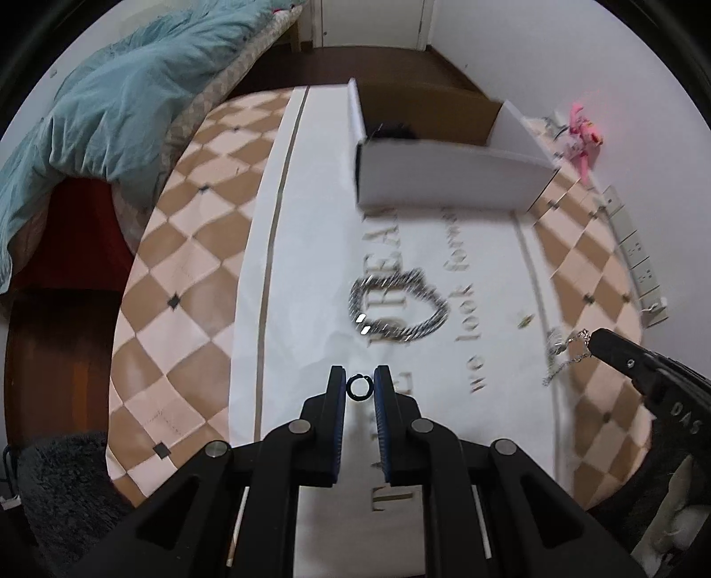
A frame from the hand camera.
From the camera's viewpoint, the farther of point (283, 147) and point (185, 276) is point (283, 147).
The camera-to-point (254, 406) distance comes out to 163 mm.
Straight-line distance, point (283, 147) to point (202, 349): 222 mm.
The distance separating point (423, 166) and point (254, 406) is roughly 208 mm.
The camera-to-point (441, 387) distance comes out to 173 mm.
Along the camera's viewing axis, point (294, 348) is 179 mm out.
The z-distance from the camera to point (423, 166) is 183 mm.
